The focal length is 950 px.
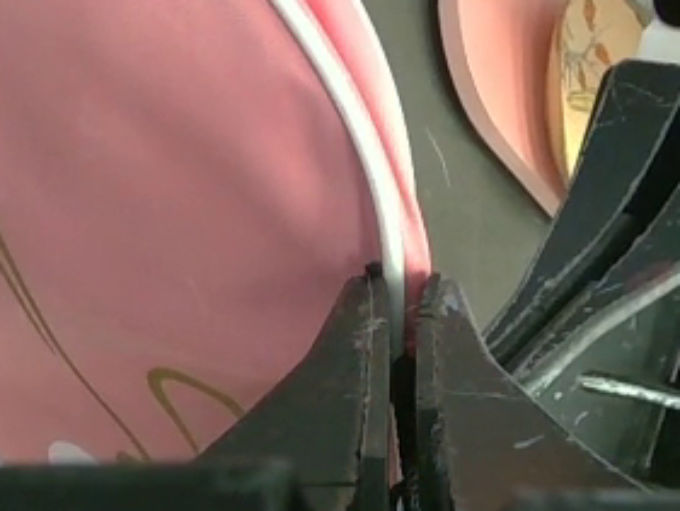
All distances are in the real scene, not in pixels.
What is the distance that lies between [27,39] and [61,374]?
72 mm

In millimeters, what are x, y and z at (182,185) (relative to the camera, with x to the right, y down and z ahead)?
(-27, -12, 162)

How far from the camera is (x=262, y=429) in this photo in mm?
91

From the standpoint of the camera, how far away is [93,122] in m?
0.17

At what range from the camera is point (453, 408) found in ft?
0.31

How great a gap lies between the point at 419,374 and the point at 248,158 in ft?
0.19

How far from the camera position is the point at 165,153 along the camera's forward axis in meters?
0.16

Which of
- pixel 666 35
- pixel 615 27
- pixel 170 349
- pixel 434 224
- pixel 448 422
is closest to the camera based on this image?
pixel 448 422

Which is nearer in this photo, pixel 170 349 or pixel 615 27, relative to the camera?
pixel 170 349

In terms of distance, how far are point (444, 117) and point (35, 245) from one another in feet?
1.39

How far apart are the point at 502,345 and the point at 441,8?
41.8cm

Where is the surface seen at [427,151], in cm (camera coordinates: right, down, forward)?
(5.3, -6.3, 56.6)

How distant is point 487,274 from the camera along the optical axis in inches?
24.01

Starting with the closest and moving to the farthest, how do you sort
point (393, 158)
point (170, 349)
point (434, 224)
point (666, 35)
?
point (393, 158)
point (170, 349)
point (666, 35)
point (434, 224)

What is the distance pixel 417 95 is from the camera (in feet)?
1.85

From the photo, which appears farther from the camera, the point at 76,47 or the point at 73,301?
the point at 73,301

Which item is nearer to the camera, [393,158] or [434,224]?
[393,158]

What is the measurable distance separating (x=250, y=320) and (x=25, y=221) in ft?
0.17

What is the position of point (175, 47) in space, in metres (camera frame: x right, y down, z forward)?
(-0.026, -0.033, 0.150)

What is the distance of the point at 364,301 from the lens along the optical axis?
0.13 meters

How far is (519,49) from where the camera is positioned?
0.60 meters

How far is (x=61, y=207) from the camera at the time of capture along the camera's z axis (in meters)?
0.18
